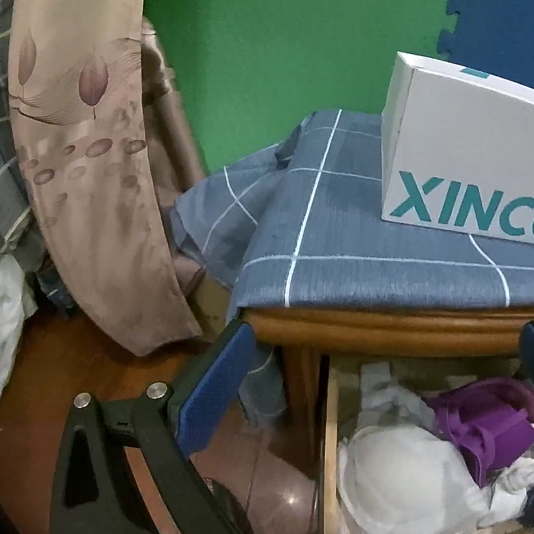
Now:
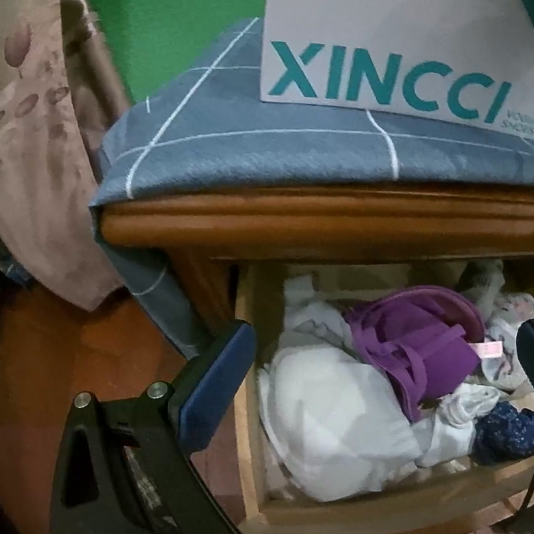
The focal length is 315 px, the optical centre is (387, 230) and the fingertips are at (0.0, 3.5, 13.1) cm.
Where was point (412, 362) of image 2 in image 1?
[485, 439]
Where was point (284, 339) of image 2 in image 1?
[364, 417]
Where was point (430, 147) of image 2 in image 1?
[529, 278]
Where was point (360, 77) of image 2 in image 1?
[468, 208]
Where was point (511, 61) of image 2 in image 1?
out of view
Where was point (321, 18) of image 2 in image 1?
[444, 157]
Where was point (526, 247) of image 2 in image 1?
out of view
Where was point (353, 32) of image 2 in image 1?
[467, 170]
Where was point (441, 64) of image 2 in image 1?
[532, 199]
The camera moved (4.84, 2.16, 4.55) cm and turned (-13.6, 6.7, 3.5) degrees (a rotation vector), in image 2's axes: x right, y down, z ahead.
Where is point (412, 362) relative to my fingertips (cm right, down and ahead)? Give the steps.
Same point in image 1: (485, 439)
Lens distortion: too large to triangulate
Depth ~ 22.2 cm
Right of the camera ~ 1.9 cm
Down from the camera ~ 10.0 cm
From the fingertips = (right, down, depth) - fingertips = (1.9, 10.0, 22.2) - (0.0, 3.5, 13.1) = (1.9, 6.5, 9.1) cm
Between the fingers? no
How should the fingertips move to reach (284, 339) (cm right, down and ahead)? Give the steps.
Same point in image 1: (364, 417)
Lens distortion: too large to triangulate
Depth ~ 28.4 cm
Right of the camera ~ -10.0 cm
Down from the camera ~ 10.6 cm
From the fingertips = (right, down, depth) - fingertips = (-10.0, 10.6, 28.4) - (0.0, 3.5, 13.1) = (-10.0, 7.1, 15.3) cm
Between the fingers? no
